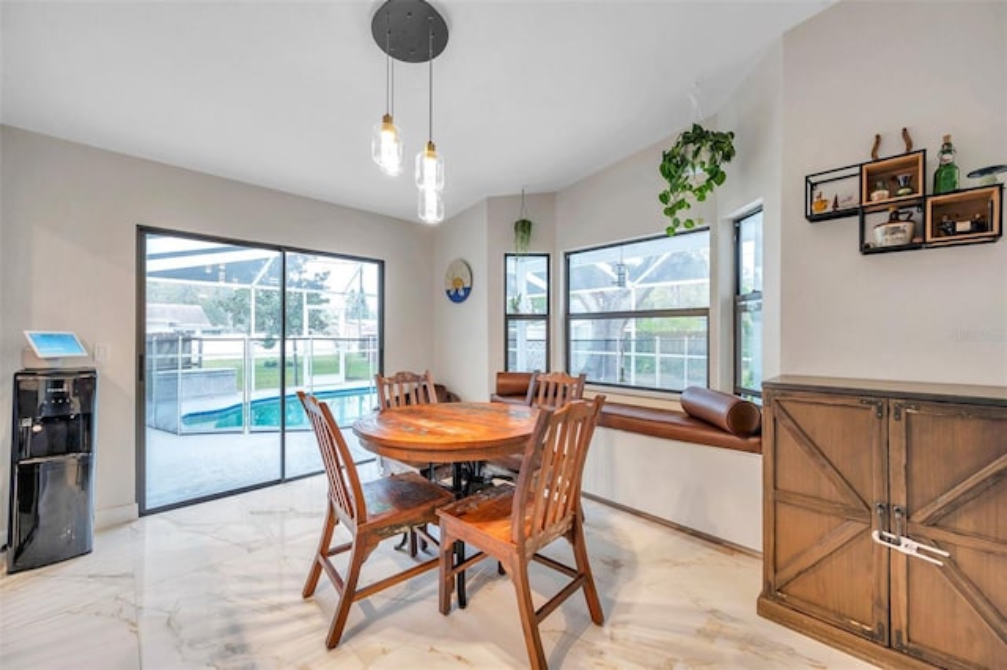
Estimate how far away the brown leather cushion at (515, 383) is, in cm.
379.5
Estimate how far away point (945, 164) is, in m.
1.759
